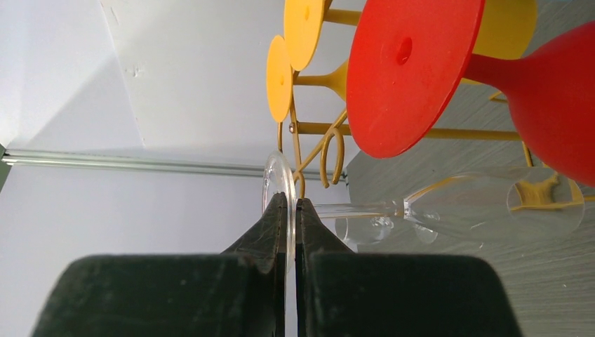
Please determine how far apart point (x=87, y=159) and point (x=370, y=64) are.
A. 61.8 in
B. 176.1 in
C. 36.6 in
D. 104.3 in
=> C.
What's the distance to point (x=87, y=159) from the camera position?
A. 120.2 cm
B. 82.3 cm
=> B.
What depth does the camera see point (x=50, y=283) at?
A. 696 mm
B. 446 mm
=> A.
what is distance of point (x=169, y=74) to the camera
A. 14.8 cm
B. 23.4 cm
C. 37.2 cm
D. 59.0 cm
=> D.
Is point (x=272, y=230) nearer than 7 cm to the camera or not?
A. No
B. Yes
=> A.
